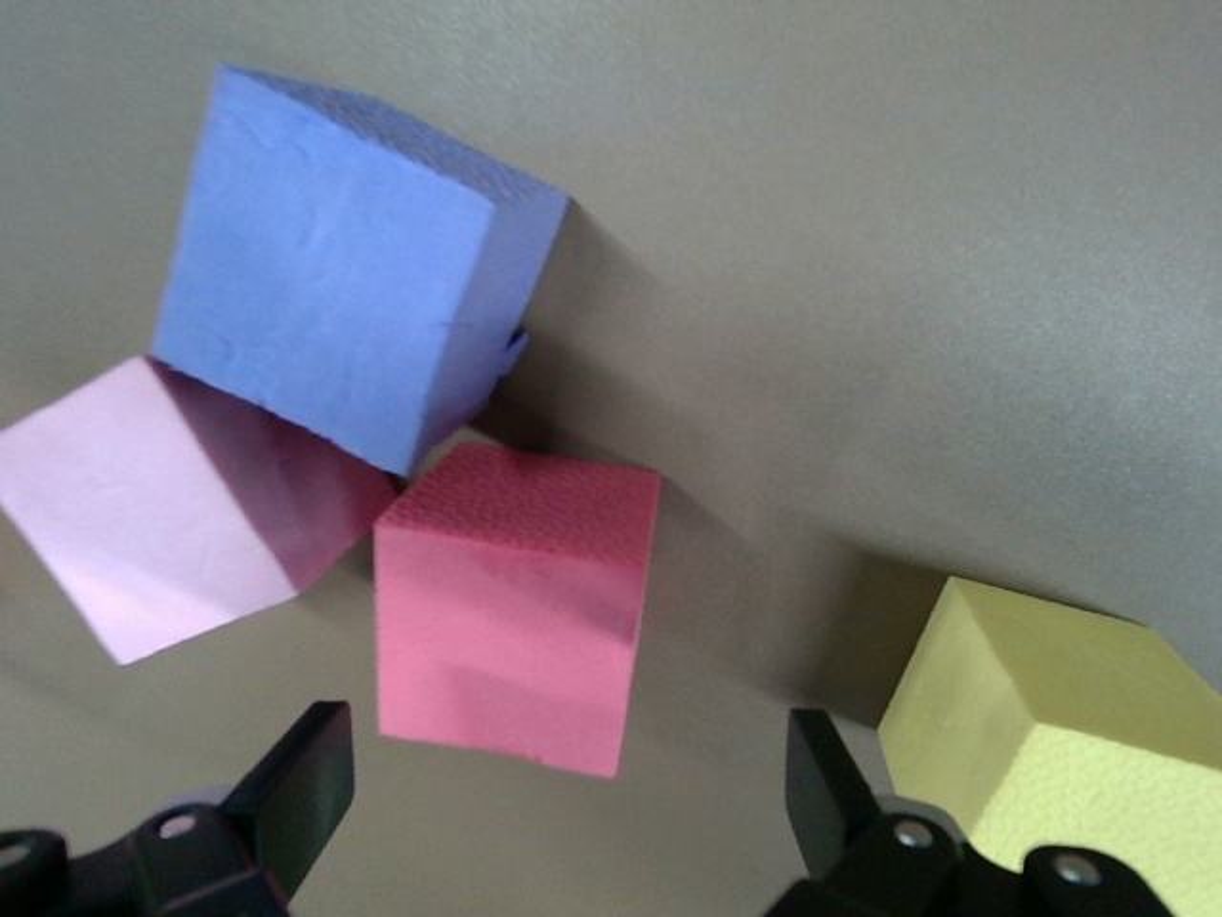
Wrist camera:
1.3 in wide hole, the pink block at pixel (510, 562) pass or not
no
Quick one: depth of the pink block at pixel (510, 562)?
approx. 6.4 in
